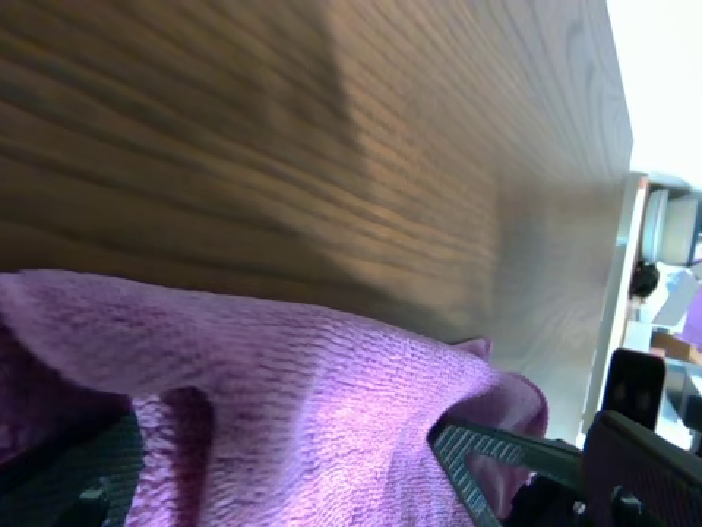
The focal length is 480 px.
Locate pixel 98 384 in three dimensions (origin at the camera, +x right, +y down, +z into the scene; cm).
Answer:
(-4.4, 2.1, 8.4)

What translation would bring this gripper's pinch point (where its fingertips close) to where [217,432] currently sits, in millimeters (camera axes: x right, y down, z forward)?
(-29, 3, 8)

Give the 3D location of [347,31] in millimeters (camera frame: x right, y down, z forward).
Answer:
(-1, -70, 143)

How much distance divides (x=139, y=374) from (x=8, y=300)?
2.5cm

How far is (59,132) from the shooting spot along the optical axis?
8.4 centimetres

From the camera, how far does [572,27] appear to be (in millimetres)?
355

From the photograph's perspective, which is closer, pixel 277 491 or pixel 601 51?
pixel 277 491

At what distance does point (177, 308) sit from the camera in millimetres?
97

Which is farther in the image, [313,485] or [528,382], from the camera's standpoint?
[528,382]

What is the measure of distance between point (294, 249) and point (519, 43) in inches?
8.23

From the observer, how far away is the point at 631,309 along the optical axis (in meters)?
1.14

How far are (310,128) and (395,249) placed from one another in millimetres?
68

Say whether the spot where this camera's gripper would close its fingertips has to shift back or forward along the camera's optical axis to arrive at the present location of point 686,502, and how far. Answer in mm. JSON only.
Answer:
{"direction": "back", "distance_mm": 31}

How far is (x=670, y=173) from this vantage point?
40.74 inches

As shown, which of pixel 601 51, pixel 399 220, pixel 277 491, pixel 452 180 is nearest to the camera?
pixel 277 491

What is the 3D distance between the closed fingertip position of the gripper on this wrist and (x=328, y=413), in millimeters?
40

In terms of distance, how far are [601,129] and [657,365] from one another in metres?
0.40

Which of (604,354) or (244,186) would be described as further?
(604,354)

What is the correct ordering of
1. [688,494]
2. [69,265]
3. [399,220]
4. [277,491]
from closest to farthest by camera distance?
[688,494]
[69,265]
[277,491]
[399,220]

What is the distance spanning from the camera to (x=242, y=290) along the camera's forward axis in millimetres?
126

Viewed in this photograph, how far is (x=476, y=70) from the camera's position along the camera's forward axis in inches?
8.85

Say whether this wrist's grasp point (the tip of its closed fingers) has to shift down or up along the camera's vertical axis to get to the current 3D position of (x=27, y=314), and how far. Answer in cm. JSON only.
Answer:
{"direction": "up", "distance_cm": 2.6}

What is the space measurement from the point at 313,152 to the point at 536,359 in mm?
370

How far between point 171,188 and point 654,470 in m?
0.10

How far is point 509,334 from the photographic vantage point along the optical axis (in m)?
0.35

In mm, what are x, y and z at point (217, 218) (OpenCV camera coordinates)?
(-32, -11, 115)

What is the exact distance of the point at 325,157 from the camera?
14.5 cm
